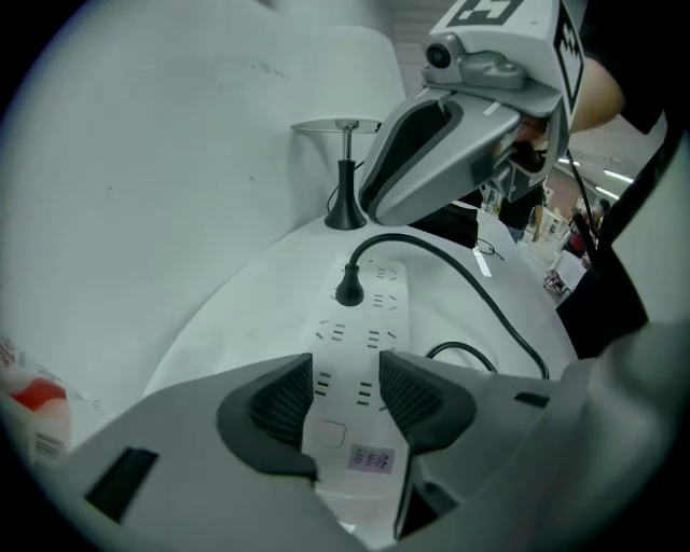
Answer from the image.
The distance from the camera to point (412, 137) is 9.7 centimeters.
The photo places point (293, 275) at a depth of 22.6 centimeters.
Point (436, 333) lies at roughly 15.9 centimeters from the camera.
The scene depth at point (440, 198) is 8.1 centimeters.
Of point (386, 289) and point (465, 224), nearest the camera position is point (386, 289).
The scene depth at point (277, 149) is 22.7 centimeters.
